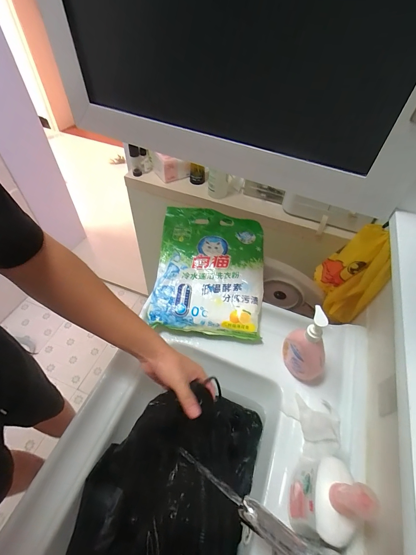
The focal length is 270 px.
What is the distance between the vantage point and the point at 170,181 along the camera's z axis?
2.928 ft

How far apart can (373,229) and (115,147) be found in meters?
2.29

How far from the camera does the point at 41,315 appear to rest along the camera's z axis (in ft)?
4.94

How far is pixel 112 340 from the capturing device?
446 mm

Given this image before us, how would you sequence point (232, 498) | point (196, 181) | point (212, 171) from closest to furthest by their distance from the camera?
point (232, 498) → point (212, 171) → point (196, 181)

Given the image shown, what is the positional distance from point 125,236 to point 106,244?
0.15 meters

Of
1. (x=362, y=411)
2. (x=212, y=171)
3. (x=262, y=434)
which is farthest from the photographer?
(x=212, y=171)

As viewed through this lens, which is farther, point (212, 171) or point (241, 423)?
point (212, 171)

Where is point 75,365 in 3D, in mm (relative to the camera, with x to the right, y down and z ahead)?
(-660, 435, 1339)

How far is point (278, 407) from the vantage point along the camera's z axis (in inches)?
21.23

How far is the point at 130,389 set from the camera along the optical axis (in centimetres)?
54.3

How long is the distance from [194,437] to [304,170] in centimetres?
43.3

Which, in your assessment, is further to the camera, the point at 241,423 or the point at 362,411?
the point at 241,423

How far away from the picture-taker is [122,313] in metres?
0.44

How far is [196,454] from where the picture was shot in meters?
0.43

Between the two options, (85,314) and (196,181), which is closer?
(85,314)

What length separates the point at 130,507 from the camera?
42.1cm

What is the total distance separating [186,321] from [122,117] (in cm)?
40.1

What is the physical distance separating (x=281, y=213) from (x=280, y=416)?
0.57 meters

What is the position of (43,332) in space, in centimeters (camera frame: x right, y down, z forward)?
(-86.8, 29.0, 142.0)

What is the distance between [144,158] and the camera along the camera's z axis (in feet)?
2.92

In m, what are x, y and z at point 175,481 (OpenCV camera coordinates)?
(-0.053, 0.337, 0.445)

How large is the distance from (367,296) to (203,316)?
37.3 centimetres
